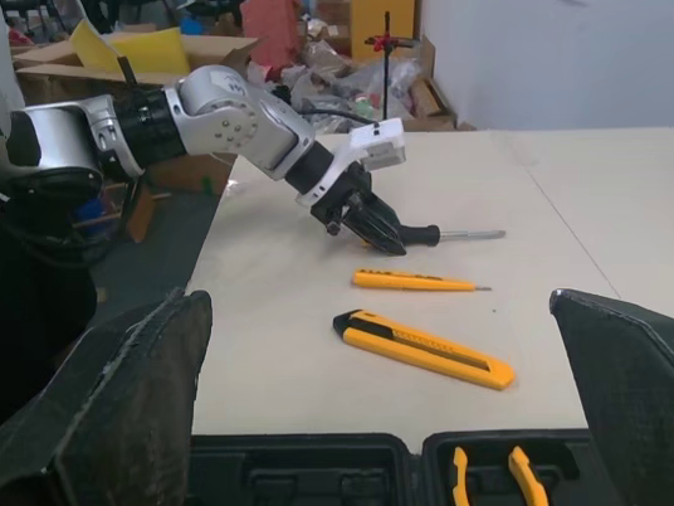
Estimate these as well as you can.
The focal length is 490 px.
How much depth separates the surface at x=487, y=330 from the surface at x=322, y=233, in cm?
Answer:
11.7 centimetres.
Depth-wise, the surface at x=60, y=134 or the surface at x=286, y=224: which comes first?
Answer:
The surface at x=60, y=134.
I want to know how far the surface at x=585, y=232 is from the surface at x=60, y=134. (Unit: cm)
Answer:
48.3 centimetres.
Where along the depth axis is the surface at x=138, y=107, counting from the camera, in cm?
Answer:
39.3 centimetres.
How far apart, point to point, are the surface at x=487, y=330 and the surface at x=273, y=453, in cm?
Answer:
19.5 centimetres.
